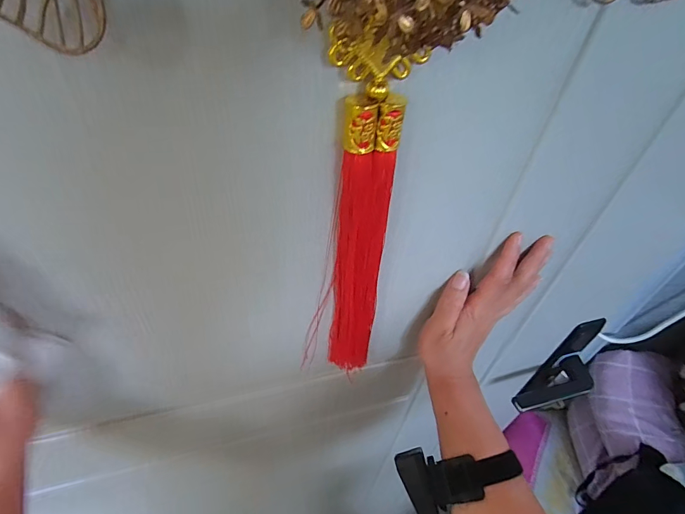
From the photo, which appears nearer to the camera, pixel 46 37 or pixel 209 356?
pixel 46 37

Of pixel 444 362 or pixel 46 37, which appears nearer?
pixel 46 37

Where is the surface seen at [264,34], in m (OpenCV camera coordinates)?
(-0.035, -0.100, 0.172)

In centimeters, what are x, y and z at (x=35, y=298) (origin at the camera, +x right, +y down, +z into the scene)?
(-18.6, 2.5, 23.2)

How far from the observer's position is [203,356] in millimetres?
329

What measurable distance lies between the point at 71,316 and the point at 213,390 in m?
0.160

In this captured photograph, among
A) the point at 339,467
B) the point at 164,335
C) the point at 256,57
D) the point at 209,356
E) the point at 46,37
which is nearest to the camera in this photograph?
the point at 46,37

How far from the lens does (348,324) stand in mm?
323

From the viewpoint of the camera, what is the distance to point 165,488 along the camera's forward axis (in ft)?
3.500

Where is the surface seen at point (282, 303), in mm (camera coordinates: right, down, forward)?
(-48, 37, 306)

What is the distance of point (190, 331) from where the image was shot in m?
0.299

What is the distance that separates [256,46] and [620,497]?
0.872 m

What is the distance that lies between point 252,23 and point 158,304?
191 millimetres

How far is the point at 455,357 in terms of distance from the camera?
14.05 inches

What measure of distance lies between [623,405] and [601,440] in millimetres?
85

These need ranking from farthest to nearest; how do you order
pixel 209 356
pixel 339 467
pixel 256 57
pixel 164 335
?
pixel 339 467, pixel 209 356, pixel 164 335, pixel 256 57

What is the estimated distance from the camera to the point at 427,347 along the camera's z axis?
1.202ft

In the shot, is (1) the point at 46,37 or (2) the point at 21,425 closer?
(1) the point at 46,37

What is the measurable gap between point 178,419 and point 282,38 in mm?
368

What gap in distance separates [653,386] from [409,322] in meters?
0.608

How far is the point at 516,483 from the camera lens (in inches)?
12.78

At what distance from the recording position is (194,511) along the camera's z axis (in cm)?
109.2

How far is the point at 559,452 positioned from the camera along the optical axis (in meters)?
0.791
